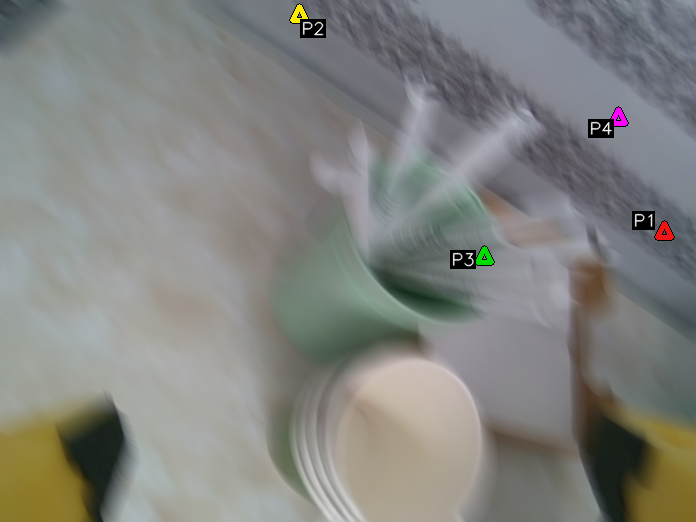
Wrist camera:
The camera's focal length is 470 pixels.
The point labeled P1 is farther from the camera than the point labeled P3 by 24 cm.
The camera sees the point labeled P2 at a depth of 48 cm.
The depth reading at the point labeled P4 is 44 cm.
